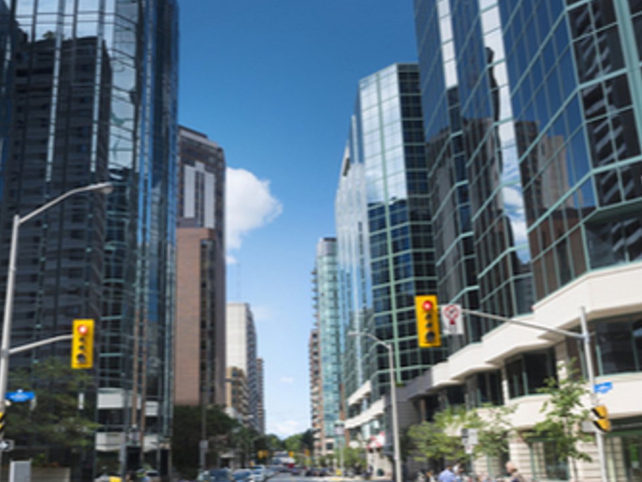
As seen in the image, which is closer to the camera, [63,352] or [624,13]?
[624,13]

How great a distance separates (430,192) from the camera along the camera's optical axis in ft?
220

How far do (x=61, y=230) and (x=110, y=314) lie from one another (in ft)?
28.5

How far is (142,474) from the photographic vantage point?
45.0 m

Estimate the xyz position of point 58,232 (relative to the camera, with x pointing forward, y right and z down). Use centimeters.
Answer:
(5913, -2255, -75)

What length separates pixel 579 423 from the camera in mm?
26469

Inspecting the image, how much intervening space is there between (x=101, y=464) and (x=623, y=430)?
141ft

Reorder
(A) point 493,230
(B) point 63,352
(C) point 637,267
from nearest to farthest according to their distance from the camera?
1. (C) point 637,267
2. (A) point 493,230
3. (B) point 63,352

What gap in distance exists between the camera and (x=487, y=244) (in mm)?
45740

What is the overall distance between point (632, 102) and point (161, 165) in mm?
52897

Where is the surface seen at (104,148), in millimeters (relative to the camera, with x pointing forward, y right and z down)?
(62216, -19470, -8351)

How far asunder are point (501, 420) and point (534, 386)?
261cm

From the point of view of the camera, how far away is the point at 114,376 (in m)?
61.1

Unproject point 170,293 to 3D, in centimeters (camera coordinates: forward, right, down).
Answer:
(7874, -1715, 592)

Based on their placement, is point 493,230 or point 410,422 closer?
point 493,230

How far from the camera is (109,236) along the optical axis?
204 ft

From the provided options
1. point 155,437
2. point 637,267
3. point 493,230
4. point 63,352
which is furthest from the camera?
point 155,437

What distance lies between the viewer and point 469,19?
48.4 m

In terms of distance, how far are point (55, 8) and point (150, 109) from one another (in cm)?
1267

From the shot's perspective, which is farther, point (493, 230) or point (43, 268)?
point (43, 268)

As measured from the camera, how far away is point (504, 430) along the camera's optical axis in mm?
38807

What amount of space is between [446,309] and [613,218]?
11886mm

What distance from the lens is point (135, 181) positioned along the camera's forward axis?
65.5 metres
